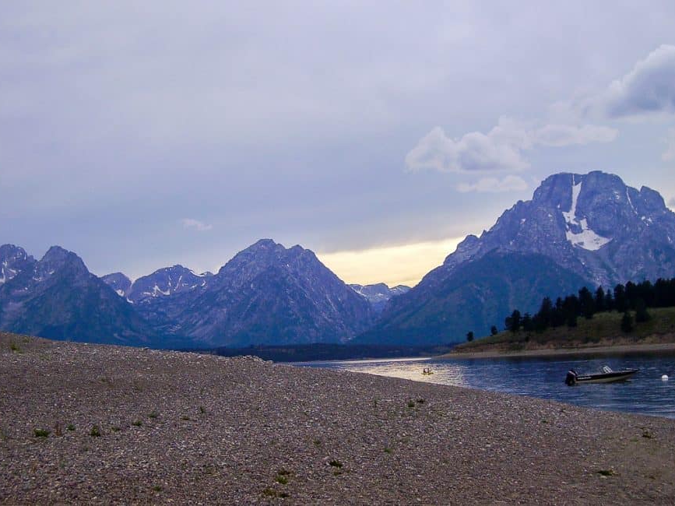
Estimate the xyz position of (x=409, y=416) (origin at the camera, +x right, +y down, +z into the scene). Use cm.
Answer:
(357, 808, 3309)

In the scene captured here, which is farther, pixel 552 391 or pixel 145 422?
pixel 552 391

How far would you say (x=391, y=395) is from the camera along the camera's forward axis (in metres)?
38.3

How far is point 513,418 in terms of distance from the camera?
117ft

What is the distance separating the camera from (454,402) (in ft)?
126

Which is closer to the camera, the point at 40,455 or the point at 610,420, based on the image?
the point at 40,455

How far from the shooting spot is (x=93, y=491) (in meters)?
18.9

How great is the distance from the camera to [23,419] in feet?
82.7

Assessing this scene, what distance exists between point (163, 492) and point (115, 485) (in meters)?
1.40

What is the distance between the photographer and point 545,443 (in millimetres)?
30524

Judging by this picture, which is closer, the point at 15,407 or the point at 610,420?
the point at 15,407

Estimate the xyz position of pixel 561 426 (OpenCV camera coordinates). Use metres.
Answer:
(11.62, 8.98, 34.80)

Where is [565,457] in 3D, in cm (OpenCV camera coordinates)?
(961, 862, 2831)

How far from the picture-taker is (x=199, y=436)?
2578 cm

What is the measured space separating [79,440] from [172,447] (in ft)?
10.6

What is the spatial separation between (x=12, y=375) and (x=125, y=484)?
49.3ft

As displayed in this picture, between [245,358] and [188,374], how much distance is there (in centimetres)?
1568

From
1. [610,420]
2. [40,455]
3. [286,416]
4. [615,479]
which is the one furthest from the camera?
[610,420]

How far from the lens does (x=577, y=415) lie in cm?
3968

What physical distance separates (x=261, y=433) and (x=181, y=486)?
24.1 ft

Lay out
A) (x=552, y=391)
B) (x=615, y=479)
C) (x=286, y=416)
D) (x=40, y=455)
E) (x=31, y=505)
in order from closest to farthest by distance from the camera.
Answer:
1. (x=31, y=505)
2. (x=40, y=455)
3. (x=615, y=479)
4. (x=286, y=416)
5. (x=552, y=391)

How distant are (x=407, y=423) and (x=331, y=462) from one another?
26.8 ft

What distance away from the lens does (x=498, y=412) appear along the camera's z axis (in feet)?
120
